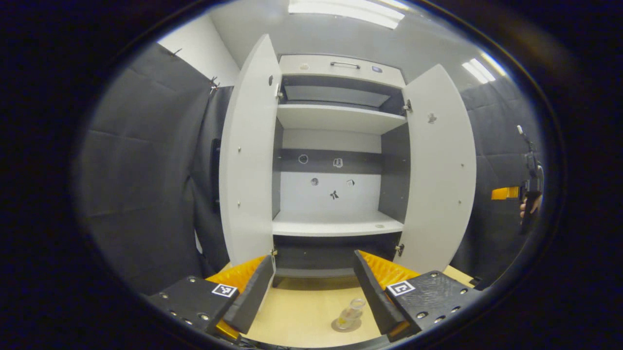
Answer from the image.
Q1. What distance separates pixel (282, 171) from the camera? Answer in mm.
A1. 780 millimeters, roughly.

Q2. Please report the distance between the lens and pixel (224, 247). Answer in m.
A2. 0.968 meters.

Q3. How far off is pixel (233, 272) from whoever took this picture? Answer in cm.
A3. About 9.3 centimeters.

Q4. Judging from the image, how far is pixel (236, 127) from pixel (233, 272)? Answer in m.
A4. Roughly 0.237 meters.

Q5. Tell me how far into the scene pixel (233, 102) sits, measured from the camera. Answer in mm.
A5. The depth is 208 millimeters.

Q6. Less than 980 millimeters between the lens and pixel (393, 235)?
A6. yep

